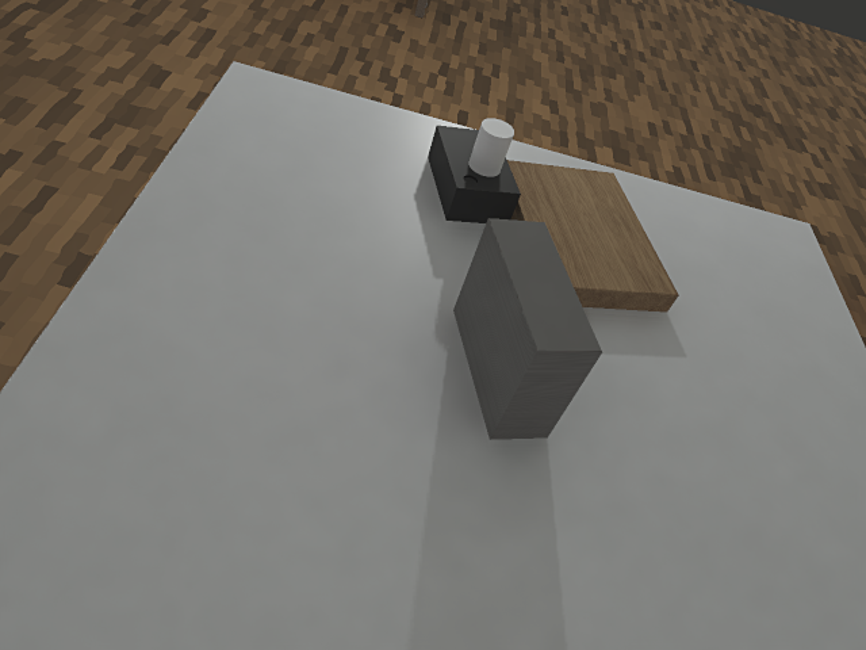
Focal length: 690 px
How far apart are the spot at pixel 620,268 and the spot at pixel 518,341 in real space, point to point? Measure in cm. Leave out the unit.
29.5

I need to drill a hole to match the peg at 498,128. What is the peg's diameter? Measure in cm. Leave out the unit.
4.2

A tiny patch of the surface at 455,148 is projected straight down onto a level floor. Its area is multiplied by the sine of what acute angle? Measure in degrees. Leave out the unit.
90

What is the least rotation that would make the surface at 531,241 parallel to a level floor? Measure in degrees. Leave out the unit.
0

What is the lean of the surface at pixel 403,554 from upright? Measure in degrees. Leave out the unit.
90

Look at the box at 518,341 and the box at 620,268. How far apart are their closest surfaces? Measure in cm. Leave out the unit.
5.0

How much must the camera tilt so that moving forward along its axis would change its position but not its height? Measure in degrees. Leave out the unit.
45

